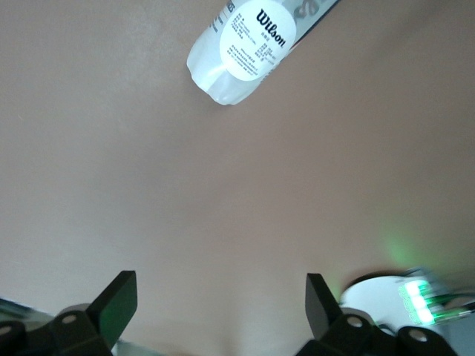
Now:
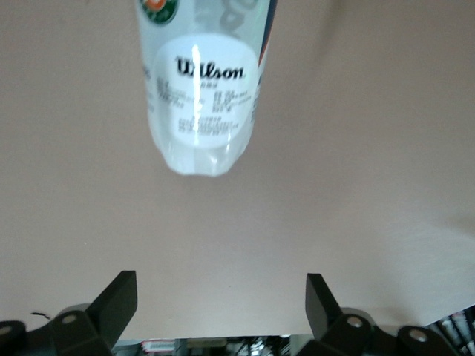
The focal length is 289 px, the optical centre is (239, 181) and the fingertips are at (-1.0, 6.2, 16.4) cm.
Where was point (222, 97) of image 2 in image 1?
[265, 49]
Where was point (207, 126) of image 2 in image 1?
[244, 60]
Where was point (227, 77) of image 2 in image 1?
[276, 40]
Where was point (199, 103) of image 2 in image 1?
[252, 43]
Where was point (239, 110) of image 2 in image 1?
[264, 66]
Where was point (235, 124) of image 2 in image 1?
[256, 73]
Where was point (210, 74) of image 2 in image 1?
[270, 31]
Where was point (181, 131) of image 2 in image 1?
[228, 53]
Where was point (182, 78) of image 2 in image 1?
[255, 22]
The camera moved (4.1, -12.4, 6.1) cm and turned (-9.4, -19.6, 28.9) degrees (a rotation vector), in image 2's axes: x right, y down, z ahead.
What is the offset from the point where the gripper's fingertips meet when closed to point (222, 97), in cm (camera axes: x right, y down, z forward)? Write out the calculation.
In image 1: (265, 49)
Lens distortion: small
With the camera's turn undone = (265, 49) rotated by (9.4, 19.6, -28.9) degrees = (281, -43)
Parallax in y = -43 − 97 = -140 px
Pixels from centre = -43 − 181 = -224 px
Depth = (focal length × move down − pixels from centre × move ahead) ÷ parallax = (289 × (-12.4) − (-224) × 6.1) ÷ (-140) = (-3583.6 − (-1366.4)) ÷ (-140) = -2217.2 ÷ (-140) = 15.8 cm
Right of the camera = (x − centre x) × depth ÷ focal length = (222 − 239) × 15.8 ÷ 289 = -0.9 cm
Down from the camera = (y − centre y) × depth ÷ focal length = (97 − 181) × 15.8 ÷ 289 = -4.6 cm
Offset = (right, down, depth) − fingertips = (-0.9, -4.6, 15.8) − (-1.0, 6.2, 16.4) = (0.1, -10.8, -0.6) cm
Between the fingers? no
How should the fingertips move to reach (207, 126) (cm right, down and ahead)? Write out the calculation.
In image 1: (244, 60)
Lens distortion: small
With the camera's turn undone = (244, 60) rotated by (9.4, 19.6, -28.9) degrees = (267, -15)
Parallax in y = -15 − 126 = -141 px
Pixels from centre = -15 − 181 = -196 px
Depth = (focal length × move down − pixels from centre × move ahead) ÷ parallax = (289 × (-12.4) − (-196) × 6.1) ÷ (-141) = (-3583.6 − (-1195.6)) ÷ (-141) = -2388 ÷ (-141) = 16.9 cm
Right of the camera = (x − centre x) × depth ÷ focal length = (207 − 239) × 16.9 ÷ 289 = -1.9 cm
Down from the camera = (y − centre y) × depth ÷ focal length = (126 − 181) × 16.9 ÷ 289 = -3.2 cm
Offset = (right, down, depth) − fingertips = (-1.9, -3.2, 16.9) − (-1.0, 6.2, 16.4) = (-0.9, -9.4, 0.5) cm
Between the fingers? no
